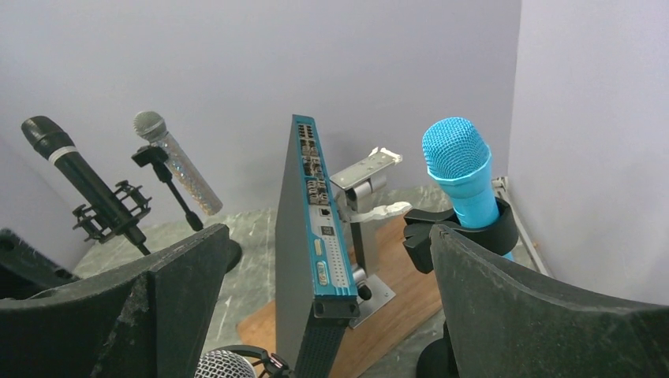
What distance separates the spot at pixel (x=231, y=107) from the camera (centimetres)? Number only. 75.8
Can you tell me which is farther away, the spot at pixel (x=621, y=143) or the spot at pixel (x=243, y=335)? spot at pixel (x=243, y=335)
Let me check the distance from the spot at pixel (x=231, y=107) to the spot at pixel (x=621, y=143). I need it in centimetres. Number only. 68.8
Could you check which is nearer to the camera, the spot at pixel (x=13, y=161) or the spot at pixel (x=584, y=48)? spot at pixel (x=584, y=48)
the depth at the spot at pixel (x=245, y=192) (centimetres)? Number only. 90.3
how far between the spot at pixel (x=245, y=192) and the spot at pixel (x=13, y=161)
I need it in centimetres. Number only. 57.9
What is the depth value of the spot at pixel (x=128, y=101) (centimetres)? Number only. 76.4
